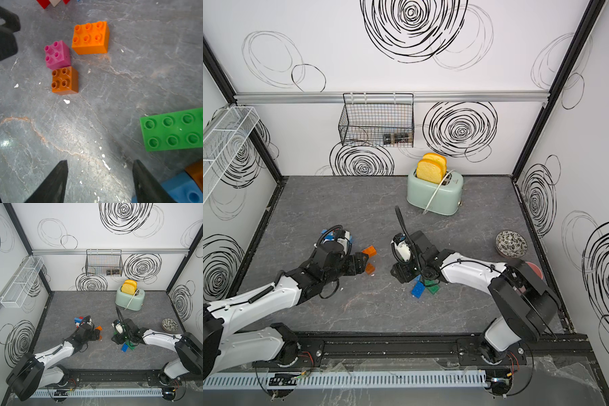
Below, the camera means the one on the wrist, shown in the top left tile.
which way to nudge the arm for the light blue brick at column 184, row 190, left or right Right.
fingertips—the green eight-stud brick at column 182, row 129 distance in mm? 81 mm.
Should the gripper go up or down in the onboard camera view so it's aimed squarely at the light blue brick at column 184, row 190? Down.
